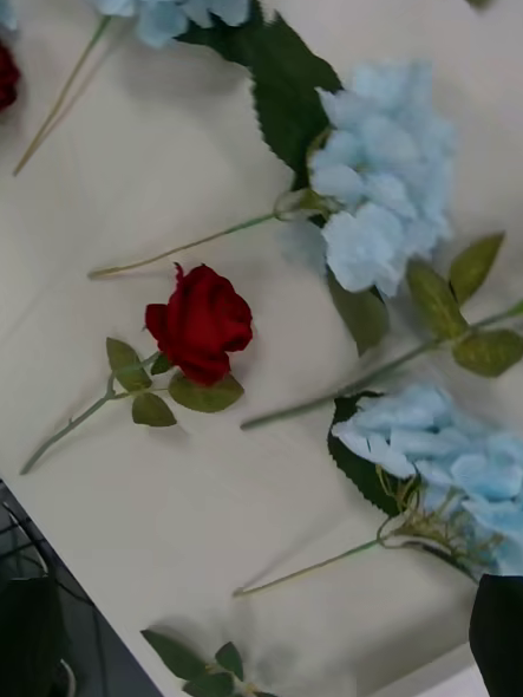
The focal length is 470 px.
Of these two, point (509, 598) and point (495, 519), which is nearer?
point (509, 598)

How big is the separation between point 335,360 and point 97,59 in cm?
33.2

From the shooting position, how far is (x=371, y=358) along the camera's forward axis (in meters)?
0.359

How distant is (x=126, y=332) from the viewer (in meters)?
0.421

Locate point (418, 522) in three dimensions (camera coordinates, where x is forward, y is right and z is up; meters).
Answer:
(0.305, 0.104, -0.116)

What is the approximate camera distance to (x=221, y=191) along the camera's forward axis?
15.06 inches

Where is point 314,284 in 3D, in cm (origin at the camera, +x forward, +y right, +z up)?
(36.7, 4.2, 5.0)

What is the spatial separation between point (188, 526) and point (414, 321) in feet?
0.881

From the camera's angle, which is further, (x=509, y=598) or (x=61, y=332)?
(x=61, y=332)

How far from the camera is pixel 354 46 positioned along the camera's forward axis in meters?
0.342

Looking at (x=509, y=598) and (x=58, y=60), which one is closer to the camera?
(x=509, y=598)

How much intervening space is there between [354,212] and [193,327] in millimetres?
138

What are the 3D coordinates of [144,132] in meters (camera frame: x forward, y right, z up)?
(0.398, -0.100, 0.184)

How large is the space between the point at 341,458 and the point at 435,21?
0.308 meters

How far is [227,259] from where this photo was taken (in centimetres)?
38.6

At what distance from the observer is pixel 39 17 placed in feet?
1.373

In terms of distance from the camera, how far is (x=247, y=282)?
38.3cm

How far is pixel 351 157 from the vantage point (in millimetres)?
242

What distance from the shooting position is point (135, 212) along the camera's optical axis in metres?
0.408

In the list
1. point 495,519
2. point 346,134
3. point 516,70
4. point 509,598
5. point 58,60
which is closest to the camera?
point 509,598

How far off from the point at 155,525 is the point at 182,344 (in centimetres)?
20.0

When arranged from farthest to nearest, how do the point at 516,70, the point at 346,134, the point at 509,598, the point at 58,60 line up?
the point at 58,60 → the point at 516,70 → the point at 346,134 → the point at 509,598

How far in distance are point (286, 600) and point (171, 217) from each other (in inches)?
13.64
